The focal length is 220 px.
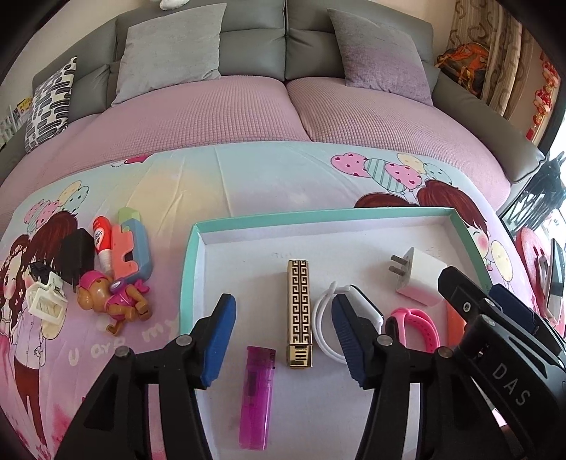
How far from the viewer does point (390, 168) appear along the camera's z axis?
0.280m

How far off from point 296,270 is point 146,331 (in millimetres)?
138

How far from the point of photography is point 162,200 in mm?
224

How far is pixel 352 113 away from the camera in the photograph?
40.0cm

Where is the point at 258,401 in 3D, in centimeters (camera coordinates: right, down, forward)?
(-1.6, 10.7, 11.9)

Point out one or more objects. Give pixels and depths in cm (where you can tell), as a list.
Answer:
- cartoon-printed bedsheet (276, 184): 24.3 cm
- translucent magenta lighter (256, 396): 12.0 cm
- white hair clip (44, 303)
- black plug adapter (76, 257)

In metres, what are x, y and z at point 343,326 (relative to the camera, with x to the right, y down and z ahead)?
(0.029, 0.040, 0.096)

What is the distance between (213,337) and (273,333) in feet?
0.271

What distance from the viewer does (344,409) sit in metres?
0.122

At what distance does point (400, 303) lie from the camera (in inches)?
6.64

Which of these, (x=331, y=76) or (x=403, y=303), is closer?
(x=403, y=303)

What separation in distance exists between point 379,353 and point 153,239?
21.6cm

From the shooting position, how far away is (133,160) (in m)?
0.275

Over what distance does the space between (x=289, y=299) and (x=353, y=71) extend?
752mm

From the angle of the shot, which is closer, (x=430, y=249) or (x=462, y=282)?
(x=462, y=282)

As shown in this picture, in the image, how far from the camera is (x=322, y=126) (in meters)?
0.394

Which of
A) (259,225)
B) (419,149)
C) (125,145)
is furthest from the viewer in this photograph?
(419,149)

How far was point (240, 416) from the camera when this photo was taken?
118 millimetres
